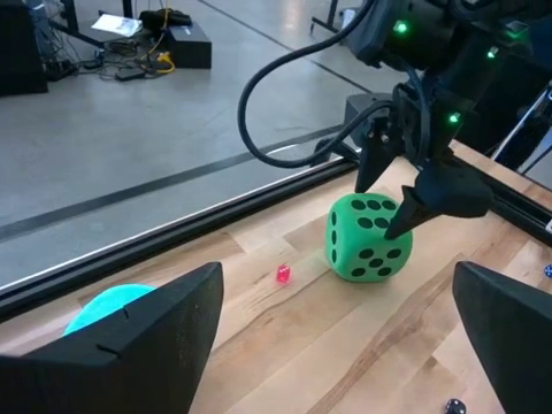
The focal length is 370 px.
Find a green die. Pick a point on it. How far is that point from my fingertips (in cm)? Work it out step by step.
Where the fingertips would meet: at (342, 275), depth ≈ 11.0 cm
Green die: at (367, 258), depth ≈ 40.9 cm
Forward = object depth - fingertip depth = 40.9 - 11.0 = 29.9 cm
Right of the fingertips ≈ 5.5 cm
Down from the fingertips ≈ 3.3 cm
Total distance = sqrt(forward^2 + right^2 + down^2) = sqrt(29.9^2 + 5.5^2 + 3.3^2) = 30.6 cm
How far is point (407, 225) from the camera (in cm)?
36.9
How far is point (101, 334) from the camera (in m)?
0.063
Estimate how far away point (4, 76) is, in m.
2.086
